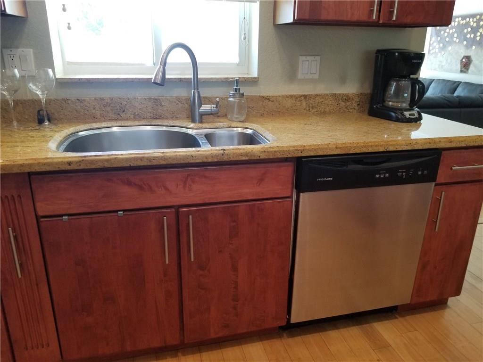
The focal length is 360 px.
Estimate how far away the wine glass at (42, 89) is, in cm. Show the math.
Edges: (29, 74), (48, 123)
Physical span: about 22.7 cm
Apparent span = sqrt((48 - 29)^2 + (123 - 74)^2) = 53 px
Distance = focal length * physical span / apparent span = 360 * 22.7 / 53 = 154.2 cm
